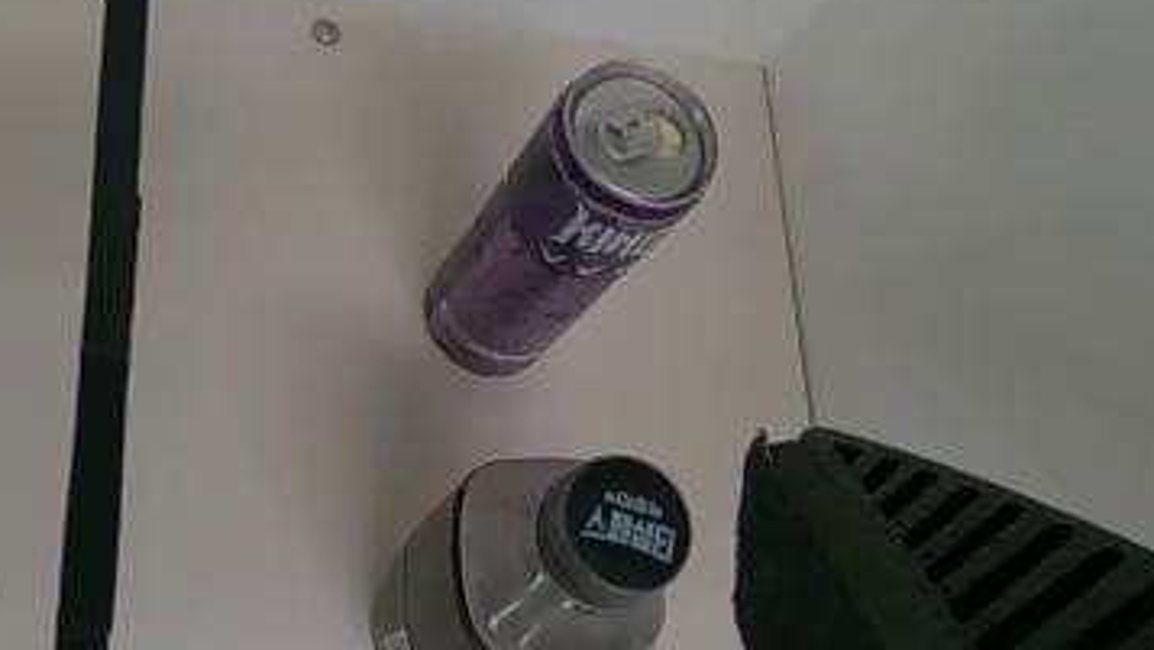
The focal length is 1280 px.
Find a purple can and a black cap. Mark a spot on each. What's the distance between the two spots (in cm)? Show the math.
Purple can: pixel (622, 156), depth ≈ 40.6 cm
Black cap: pixel (612, 519), depth ≈ 34.5 cm
Gap in the image plane ≈ 11.0 cm
Depth gap = 40.6 - 34.5 = 6.1 cm
Total distance = √(gap in the image plane² + depth gap²) = √(11.0² + 6.1²) = 12.6 cm
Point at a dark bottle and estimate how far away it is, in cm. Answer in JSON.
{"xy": [528, 583], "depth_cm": 36.0}
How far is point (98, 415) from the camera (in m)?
0.49
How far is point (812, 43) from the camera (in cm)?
60.0
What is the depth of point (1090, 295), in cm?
43.1
